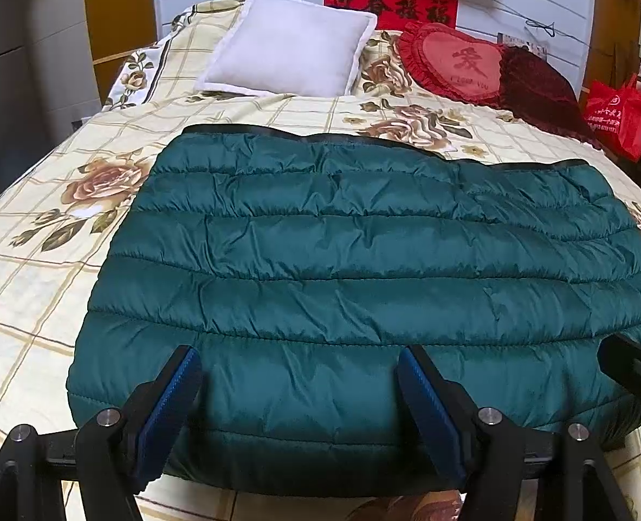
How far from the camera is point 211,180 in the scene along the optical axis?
0.729 feet

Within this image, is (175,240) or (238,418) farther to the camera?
(175,240)

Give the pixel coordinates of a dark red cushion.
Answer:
[539, 88]

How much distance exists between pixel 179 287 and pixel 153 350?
40 millimetres

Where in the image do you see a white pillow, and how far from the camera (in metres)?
(290, 45), 0.727 metres

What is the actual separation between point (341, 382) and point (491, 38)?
1.384m

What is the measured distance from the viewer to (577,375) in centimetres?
13.4

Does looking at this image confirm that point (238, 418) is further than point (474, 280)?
No

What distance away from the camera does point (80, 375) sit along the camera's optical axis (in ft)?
0.405

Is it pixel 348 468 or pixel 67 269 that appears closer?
pixel 348 468

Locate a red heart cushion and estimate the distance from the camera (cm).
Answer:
(453, 61), 93.4 cm

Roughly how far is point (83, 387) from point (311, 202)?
0.543 ft

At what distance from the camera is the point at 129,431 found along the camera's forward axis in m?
0.063

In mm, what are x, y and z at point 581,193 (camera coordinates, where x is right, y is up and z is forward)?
(261, 67, 253)

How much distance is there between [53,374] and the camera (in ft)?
0.628

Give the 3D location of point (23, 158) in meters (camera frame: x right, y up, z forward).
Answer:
(-1.293, 0.456, 0.977)

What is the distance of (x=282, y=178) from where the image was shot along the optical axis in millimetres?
217

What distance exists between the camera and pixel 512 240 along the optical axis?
0.593 ft

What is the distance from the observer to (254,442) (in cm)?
12.4

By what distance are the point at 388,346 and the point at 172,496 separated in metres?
0.155
